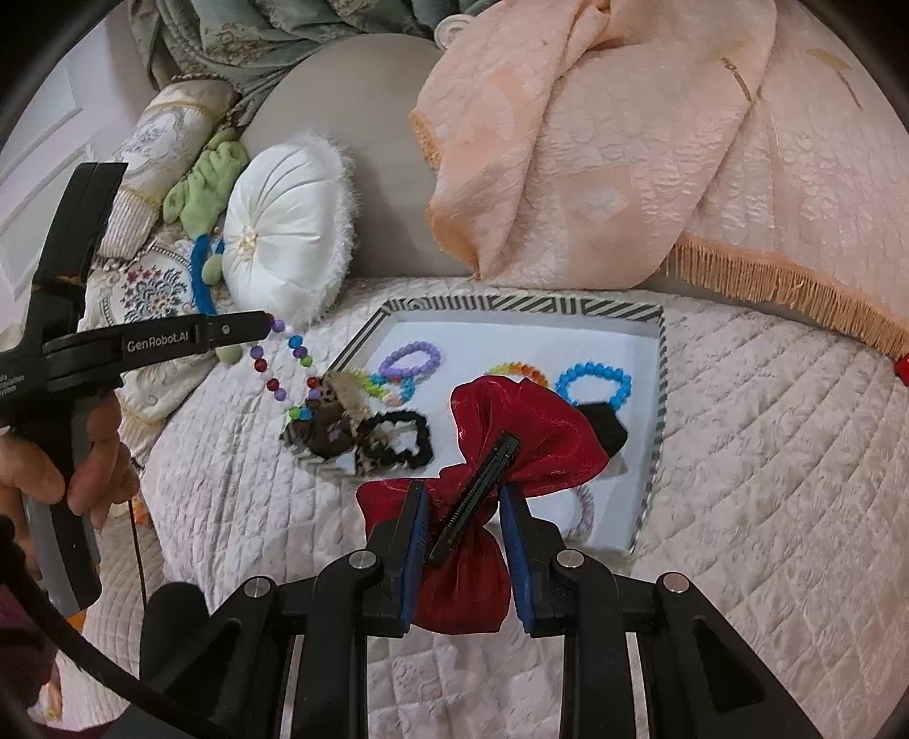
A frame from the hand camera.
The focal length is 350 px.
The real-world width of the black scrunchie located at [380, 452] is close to 63 millimeters.
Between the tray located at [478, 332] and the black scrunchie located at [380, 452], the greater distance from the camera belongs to the tray.
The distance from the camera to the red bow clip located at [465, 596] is 112 millimeters.
